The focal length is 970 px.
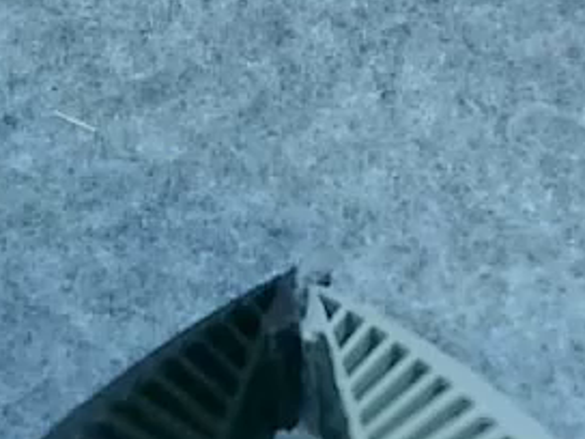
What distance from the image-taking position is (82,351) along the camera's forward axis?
0.14 meters

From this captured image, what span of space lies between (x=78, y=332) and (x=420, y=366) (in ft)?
0.17

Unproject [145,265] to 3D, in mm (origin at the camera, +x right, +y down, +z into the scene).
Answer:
(-20, 6, 137)

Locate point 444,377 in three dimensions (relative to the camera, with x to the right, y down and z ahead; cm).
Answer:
(1.6, 1.7, 10.5)

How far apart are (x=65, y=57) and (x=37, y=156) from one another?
15 mm

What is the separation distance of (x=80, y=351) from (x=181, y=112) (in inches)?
1.42

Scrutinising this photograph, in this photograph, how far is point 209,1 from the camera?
136 millimetres

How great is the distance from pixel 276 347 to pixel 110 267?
30mm

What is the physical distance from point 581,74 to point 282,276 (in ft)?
0.16

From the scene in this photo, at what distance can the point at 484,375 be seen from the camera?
128 millimetres

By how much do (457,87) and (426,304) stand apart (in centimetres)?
2.9

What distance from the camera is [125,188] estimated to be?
0.451ft

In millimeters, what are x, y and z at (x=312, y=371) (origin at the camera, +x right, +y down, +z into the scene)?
(3, 19, 121)

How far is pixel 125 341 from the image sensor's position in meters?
0.14

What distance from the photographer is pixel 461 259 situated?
0.13 meters

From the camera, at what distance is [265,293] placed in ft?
0.42

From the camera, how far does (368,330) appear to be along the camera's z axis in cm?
11.6

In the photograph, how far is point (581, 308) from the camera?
126mm
